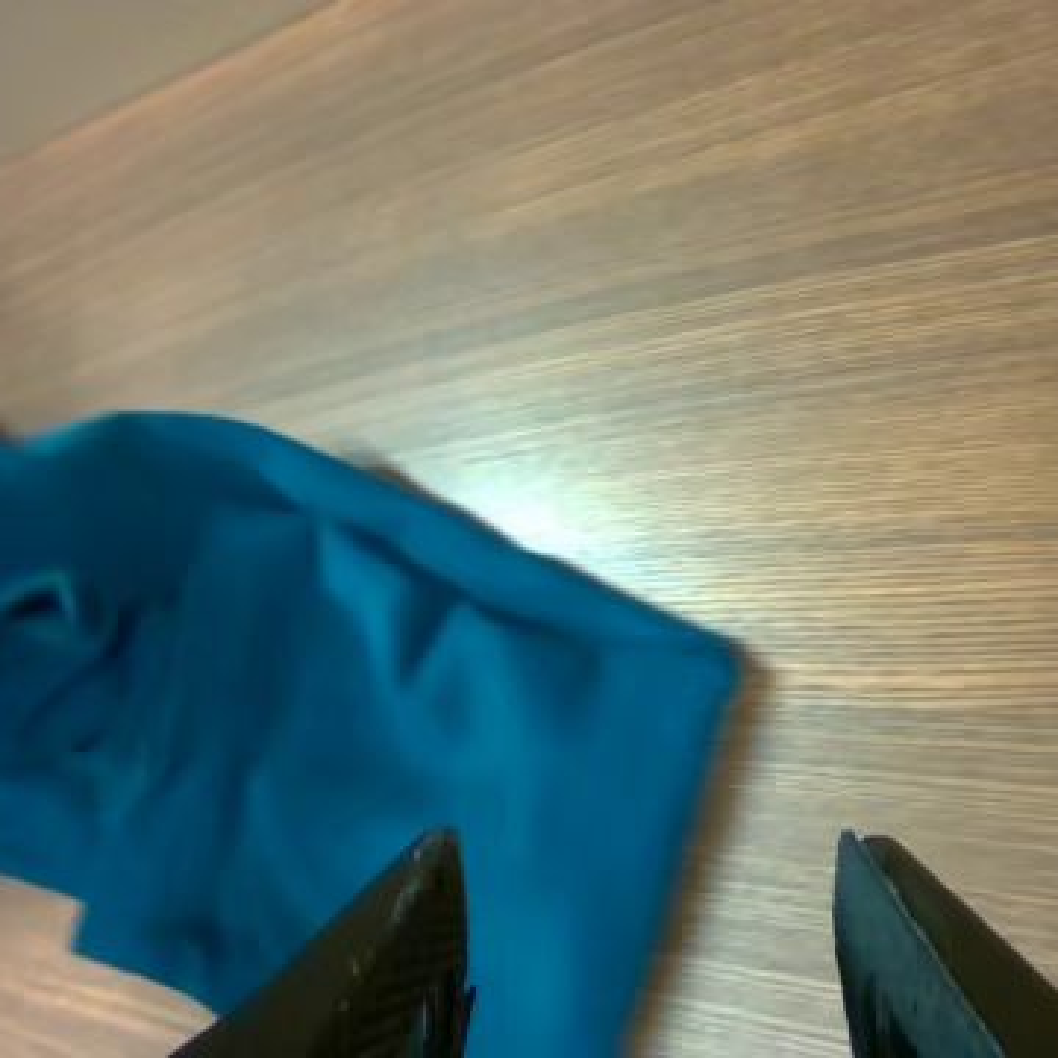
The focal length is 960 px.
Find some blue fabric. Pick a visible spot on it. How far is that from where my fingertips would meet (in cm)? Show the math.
Where the fingertips would meet: at (670, 876), depth ≈ 9.5 cm
Blue fabric: at (148, 662), depth ≈ 45.9 cm
Forward = object depth - fingertip depth = 45.9 - 9.5 = 36.4 cm
Right of the fingertips ≈ -25.3 cm
Down from the fingertips ≈ 3.1 cm
Total distance = √(forward² + right² + down²) = √(36.4² + (-25.3)² + 3.1²) = 44.4 cm
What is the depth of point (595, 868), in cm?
32.8
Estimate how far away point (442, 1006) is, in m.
0.083
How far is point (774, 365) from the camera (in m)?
0.343
